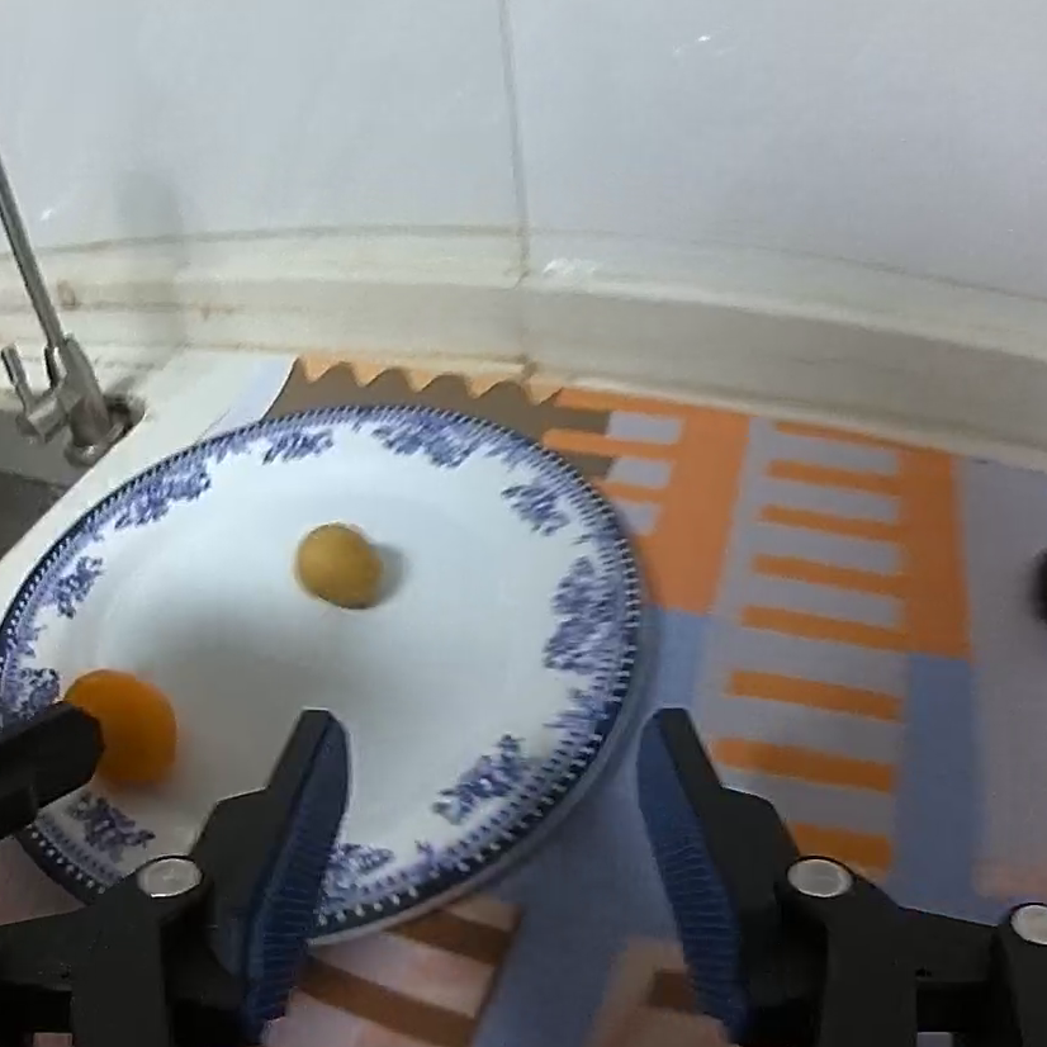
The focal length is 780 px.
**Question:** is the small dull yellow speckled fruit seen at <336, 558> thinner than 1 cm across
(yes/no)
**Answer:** No

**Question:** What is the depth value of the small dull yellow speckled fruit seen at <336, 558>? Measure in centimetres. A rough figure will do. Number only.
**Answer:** 24

